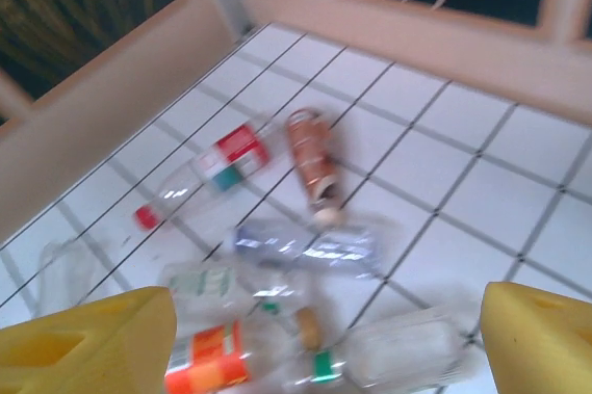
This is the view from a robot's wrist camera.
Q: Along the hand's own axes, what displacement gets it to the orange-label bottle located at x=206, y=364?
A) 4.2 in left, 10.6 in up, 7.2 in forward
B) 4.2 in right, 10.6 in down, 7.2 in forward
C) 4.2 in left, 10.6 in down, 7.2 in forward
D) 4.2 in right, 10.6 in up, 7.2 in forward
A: C) 4.2 in left, 10.6 in down, 7.2 in forward
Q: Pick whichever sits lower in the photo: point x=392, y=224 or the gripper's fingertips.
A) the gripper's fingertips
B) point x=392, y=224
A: A) the gripper's fingertips
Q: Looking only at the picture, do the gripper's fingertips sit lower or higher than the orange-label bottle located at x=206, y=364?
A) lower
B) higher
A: B) higher
